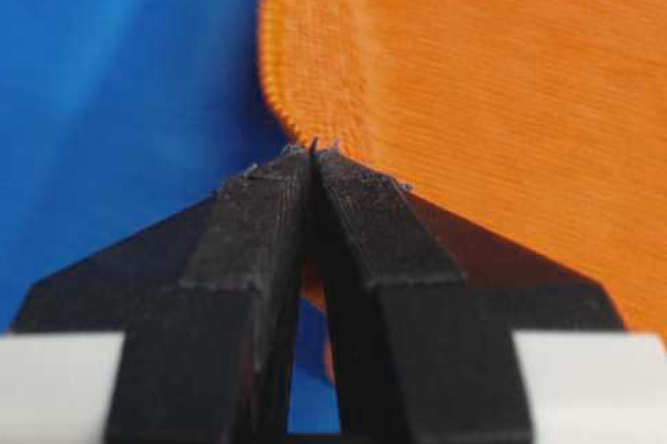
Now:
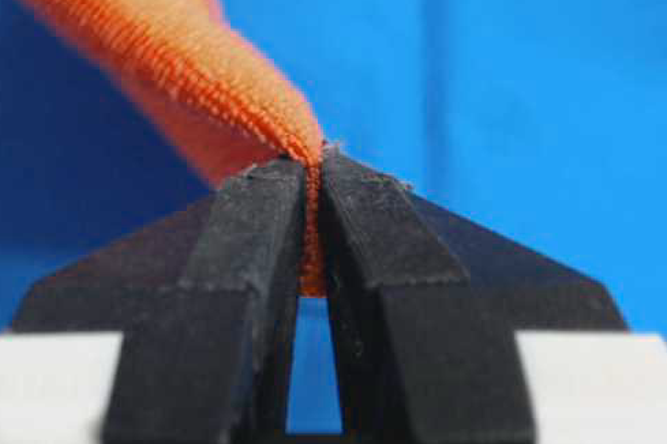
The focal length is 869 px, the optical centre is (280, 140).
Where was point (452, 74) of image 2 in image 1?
out of view
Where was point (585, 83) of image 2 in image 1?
out of view
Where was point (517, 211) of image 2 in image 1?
out of view
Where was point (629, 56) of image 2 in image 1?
out of view
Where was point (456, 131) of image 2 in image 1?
out of view
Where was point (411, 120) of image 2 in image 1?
out of view
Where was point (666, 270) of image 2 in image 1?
out of view
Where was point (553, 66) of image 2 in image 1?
out of view
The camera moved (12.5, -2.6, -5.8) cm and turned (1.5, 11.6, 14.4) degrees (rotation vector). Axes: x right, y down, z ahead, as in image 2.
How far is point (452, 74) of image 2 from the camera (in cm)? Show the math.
In image 1: out of view, so can't triangulate
Depth by eye: about 33.9 cm
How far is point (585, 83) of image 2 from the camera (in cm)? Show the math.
In image 1: out of view, so can't triangulate
Depth by eye: about 34.6 cm
